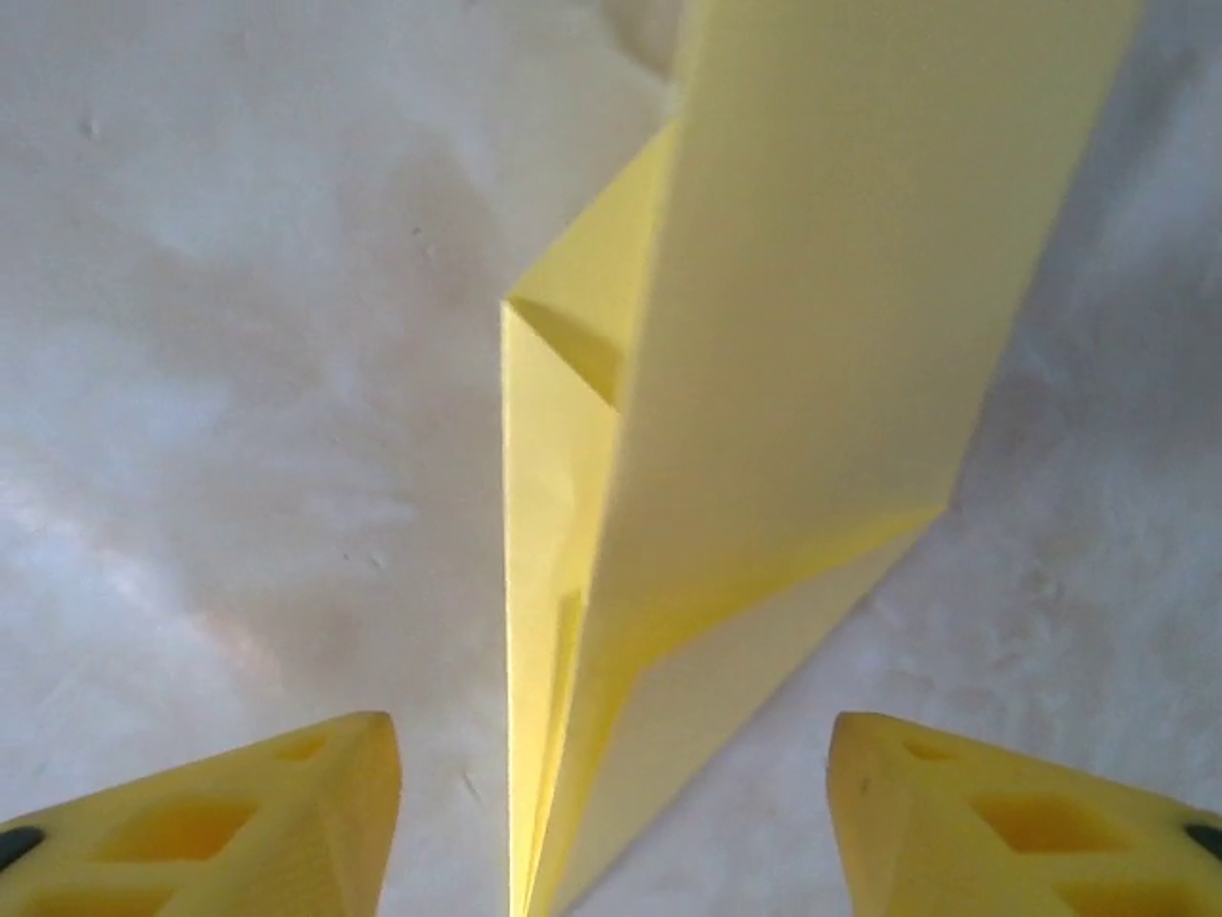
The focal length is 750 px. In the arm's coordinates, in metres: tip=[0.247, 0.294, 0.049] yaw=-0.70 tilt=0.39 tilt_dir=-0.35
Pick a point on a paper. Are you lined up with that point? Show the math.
Paper: at (753, 348)
Going straight down, the gripper lands at: (523, 593)
Error right in the picture ~ 0.043 m
Error up in the picture ~ 0.041 m
Picture right, in the arm's axes = (cos(yaw), sin(yaw)) = (cos(-0.70), sin(-0.70)) = (0.765, -0.644)
Picture up, in the arm's axes = (-sin(yaw), cos(yaw)) = (0.644, 0.765)
Move = error right * picture right + error up * picture up = 0.043 * (0.765, -0.644) + 0.041 * (0.644, 0.765) = (0.059, 0.004) m
New position = tip + move = (0.247, 0.294) + (0.059, 0.004) = (0.306, 0.298) m
Length of the move = sqrt(0.059**2 + 0.004**2) = 0.059 m
Lined up (within 0.02 m)? 0.059 >= 0.02, so no
